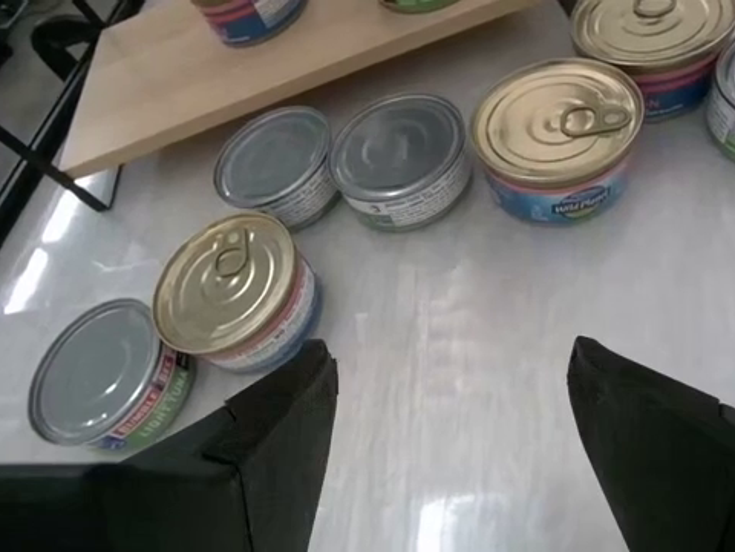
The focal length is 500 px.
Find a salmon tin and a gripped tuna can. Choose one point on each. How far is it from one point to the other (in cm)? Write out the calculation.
Salmon tin: at (236, 299), depth ≈ 26.6 cm
Gripped tuna can: at (559, 114), depth ≈ 25.8 cm
Difference across the image ≈ 19.7 cm
Depth difference = 26.6 - 25.8 = 0.8 cm
Straight-line distance = √(difference across the image² + depth difference²) = √(19.7² + 0.8²) = 19.7 cm
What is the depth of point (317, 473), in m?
0.089
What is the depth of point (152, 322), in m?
0.287
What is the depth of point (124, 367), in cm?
28.1
